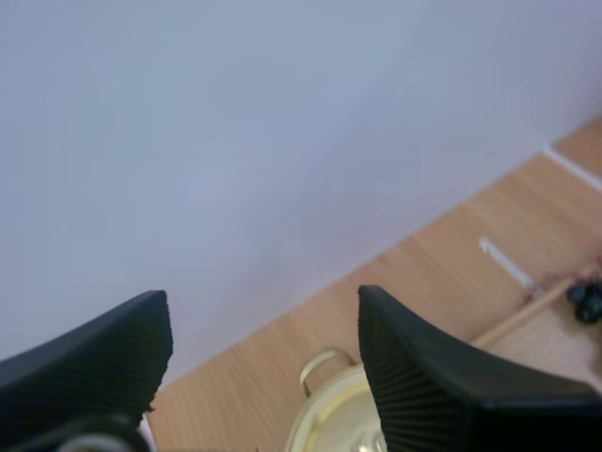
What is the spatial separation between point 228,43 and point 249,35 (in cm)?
1.3

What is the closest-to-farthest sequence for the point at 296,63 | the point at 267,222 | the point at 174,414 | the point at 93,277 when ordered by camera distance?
the point at 296,63 → the point at 93,277 → the point at 267,222 → the point at 174,414

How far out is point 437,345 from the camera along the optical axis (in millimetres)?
79

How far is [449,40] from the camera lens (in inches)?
10.78

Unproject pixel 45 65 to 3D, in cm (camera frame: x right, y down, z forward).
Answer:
(-11.8, -7.2, 16.3)

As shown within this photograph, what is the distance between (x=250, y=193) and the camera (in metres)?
0.282

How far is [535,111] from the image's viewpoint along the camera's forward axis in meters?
0.413

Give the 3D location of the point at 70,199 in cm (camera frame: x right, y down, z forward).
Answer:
(-13.8, -1.5, 21.0)

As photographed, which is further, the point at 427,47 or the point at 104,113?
the point at 427,47

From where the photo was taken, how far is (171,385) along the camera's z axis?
430mm

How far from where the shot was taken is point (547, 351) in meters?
0.355

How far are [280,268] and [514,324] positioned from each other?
0.241 m

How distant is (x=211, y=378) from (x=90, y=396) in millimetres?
379

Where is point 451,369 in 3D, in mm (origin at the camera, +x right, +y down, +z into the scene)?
(26, 26, 66)

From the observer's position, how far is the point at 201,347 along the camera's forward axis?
1.340 feet

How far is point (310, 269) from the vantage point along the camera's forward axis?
0.407 m

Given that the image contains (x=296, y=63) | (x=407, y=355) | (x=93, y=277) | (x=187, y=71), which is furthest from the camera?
(x=93, y=277)

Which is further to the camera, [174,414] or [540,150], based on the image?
[540,150]

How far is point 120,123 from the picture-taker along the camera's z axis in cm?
19.7

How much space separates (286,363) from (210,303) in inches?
4.81

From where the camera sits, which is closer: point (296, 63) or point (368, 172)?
point (296, 63)

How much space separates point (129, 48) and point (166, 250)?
0.484 feet

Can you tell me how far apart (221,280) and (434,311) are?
237mm
